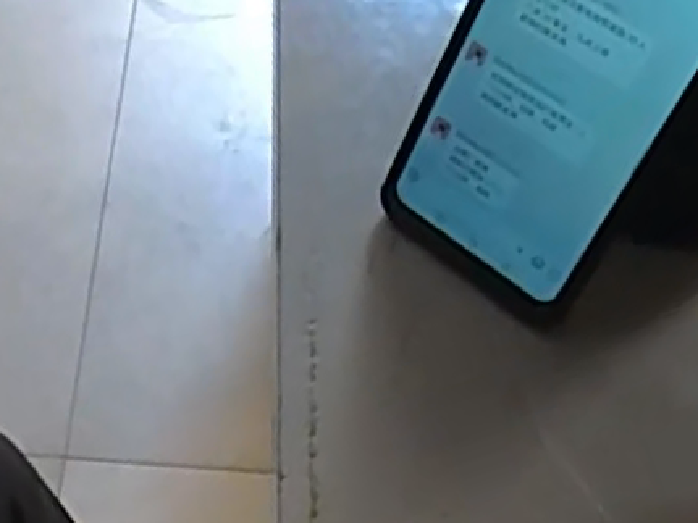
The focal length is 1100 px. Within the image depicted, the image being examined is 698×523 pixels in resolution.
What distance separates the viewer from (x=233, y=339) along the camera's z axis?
41.94 inches

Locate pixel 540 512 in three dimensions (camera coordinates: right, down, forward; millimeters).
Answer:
(58, 77, 344)

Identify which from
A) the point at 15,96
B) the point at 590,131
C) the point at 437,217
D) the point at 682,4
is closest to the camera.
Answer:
the point at 682,4

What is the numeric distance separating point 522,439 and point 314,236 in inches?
4.06

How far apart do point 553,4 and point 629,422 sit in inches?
5.48

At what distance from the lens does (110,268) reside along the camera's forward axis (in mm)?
1100

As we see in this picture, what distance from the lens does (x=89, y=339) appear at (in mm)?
1053

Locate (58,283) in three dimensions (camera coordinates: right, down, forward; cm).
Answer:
(-29.0, 2.2, 108.1)

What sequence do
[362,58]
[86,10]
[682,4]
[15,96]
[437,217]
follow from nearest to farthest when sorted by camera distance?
[682,4] → [437,217] → [362,58] → [15,96] → [86,10]

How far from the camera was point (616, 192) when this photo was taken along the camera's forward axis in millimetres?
355

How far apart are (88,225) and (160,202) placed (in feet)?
0.270

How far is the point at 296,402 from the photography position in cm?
35.2

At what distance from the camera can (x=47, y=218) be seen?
1.115 meters

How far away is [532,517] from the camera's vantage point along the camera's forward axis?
1.122 ft

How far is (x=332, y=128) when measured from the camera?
43.8 centimetres

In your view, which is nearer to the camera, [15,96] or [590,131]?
[590,131]

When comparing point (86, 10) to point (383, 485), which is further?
point (86, 10)

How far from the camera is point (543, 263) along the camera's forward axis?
1.240ft

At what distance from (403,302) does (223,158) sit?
33.87 inches

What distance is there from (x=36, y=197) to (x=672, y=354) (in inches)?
33.76

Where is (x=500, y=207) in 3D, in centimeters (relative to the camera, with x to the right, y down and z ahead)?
(5.2, -1.9, 38.2)

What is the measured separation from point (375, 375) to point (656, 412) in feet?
0.311

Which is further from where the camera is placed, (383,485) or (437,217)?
(437,217)
